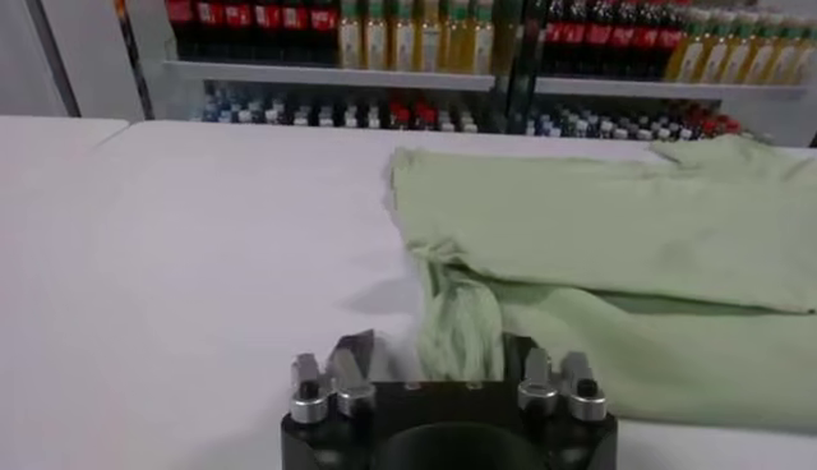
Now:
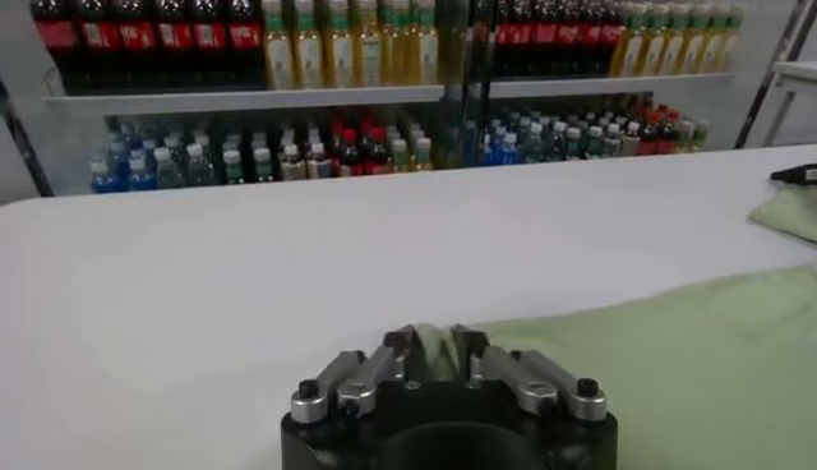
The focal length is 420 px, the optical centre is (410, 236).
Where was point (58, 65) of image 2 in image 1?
[176, 35]
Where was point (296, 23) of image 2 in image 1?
[367, 11]
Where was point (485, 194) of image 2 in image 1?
[477, 150]
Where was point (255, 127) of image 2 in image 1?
[324, 101]
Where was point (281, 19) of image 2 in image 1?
[355, 7]
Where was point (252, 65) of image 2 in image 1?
[326, 46]
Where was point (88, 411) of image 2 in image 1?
[181, 226]
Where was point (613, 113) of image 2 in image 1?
[668, 118]
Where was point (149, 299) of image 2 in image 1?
[222, 180]
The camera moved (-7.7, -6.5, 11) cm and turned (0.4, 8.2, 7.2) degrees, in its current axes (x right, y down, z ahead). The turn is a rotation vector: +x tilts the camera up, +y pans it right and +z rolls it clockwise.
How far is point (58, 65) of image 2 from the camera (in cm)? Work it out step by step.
Same point in image 1: (176, 35)
Lens distortion: small
Corrected for the turn = (176, 35) rotated by (-0.4, -8.2, -7.2) degrees = (64, 56)
Disparity in y = 56 - 65 = -9 px, too small to triangulate
Estimated depth ≈ 86.7 cm
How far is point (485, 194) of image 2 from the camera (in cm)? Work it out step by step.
Same point in image 1: (477, 150)
Lens distortion: small
Corrected for the turn = (477, 150) rotated by (-0.4, -8.2, -7.2) degrees = (405, 150)
Disparity in x = 405 - 485 = -80 px
Pixels from centre = 405 - 410 = -5 px
Depth = (focal length * move right - pixels from centre * move ahead) / disparity = (420 * (-7.7) - (-5) * 11) / (-80) = (-3234 - (-55)) / (-80) = -3179 / (-80) = 39.7 cm
